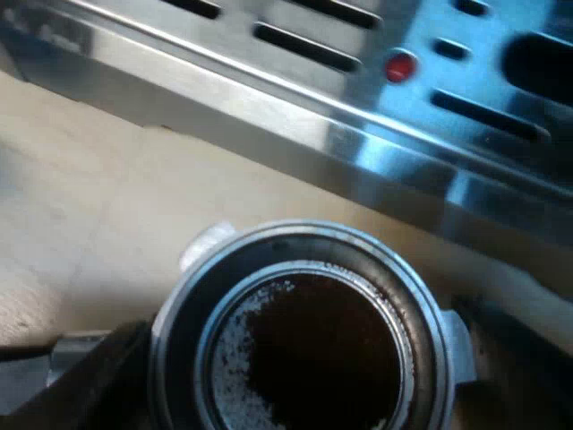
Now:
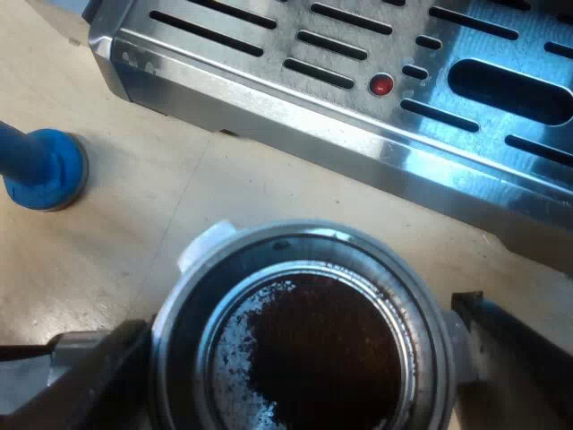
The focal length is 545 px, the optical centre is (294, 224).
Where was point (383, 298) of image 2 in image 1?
moved
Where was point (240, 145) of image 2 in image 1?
[185, 144]
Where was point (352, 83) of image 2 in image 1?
[354, 64]
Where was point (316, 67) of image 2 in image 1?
[301, 39]
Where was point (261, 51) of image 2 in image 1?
[217, 10]
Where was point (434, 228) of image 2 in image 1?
[454, 262]
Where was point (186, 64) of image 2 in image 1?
[105, 29]
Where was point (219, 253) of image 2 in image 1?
moved
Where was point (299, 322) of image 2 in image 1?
moved
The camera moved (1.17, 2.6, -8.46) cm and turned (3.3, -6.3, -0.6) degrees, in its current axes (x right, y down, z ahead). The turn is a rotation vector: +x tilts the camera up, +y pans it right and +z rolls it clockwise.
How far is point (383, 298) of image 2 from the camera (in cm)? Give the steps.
Match in image 1: it moved, so can't triangulate
Depth by eye: about 11.9 cm
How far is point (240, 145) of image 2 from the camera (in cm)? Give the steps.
Match in image 1: (185, 144)
Lens distortion: small
Without the rotation = (185, 144) rotated by (-3.3, 6.3, 0.6) degrees = (247, 176)
Parallax in y = 176 - 145 = 31 px
Pixels from centre = 176 - 224 = -48 px
Depth = (focal length * move down - pixels from centre * move ahead) / parallax = (545 * 2.6 - (-48) * (-8.46)) / 31 = (1417 - 406.08) / 31 = 1010.92 / 31 = 32.6 cm
